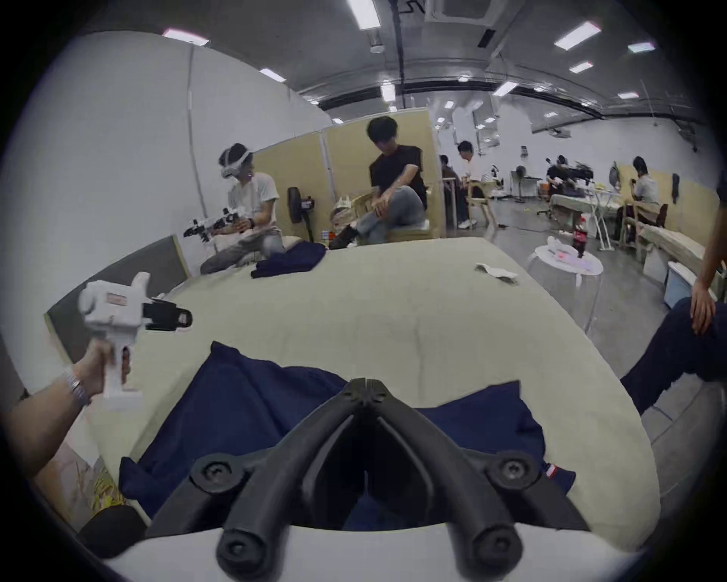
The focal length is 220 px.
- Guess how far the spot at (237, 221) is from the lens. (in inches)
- Its depth is about 41.4 inches.
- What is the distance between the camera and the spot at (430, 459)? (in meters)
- Maybe 0.055 meters.
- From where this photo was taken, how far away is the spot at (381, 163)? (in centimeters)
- Depth: 141.8 centimeters.
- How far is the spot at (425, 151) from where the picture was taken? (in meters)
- It's roughly 1.483 meters from the lens.
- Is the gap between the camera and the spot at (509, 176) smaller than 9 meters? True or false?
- true
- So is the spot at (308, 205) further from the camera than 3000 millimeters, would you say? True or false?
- false
